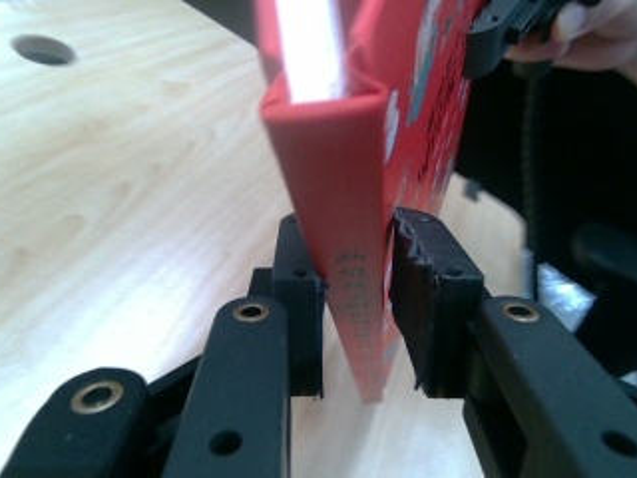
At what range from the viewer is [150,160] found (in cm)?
35.8

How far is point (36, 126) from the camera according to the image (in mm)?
330

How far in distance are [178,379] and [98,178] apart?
0.975ft

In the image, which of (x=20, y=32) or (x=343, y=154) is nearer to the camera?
(x=343, y=154)

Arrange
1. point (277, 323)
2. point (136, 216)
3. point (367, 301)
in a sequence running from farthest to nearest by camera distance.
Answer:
point (136, 216), point (367, 301), point (277, 323)

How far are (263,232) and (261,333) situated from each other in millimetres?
291

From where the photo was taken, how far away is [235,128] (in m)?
0.438

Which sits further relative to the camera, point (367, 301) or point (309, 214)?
point (367, 301)

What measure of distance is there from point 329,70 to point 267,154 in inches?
15.02

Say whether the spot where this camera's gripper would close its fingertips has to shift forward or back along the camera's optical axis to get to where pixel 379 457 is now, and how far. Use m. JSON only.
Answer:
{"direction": "forward", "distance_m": 0.156}

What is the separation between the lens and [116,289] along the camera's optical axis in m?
0.269

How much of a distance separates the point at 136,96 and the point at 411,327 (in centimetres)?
39.8

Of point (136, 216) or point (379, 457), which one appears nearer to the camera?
point (379, 457)

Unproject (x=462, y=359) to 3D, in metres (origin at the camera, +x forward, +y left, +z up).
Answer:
(0.083, -0.028, -0.023)

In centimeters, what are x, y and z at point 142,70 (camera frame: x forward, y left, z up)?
(43.7, 18.0, 17.2)

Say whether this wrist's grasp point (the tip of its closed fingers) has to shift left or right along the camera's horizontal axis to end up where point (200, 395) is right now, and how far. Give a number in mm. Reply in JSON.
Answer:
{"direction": "left", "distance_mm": 25}

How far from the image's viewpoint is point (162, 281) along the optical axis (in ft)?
0.939

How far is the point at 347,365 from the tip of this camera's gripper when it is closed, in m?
0.210

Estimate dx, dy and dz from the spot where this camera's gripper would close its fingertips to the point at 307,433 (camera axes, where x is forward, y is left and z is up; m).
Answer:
(0.147, 0.016, -0.115)

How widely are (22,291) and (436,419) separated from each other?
0.911 ft

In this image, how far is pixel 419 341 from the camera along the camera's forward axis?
0.087 meters

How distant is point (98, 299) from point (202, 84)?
291mm

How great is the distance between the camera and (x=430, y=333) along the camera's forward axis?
82mm

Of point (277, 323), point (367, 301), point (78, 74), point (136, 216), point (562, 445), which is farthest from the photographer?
point (78, 74)

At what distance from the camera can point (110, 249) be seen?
285 mm

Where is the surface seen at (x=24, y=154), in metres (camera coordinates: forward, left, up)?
(0.308, 0.213, 0.061)

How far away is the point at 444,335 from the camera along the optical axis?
82 millimetres
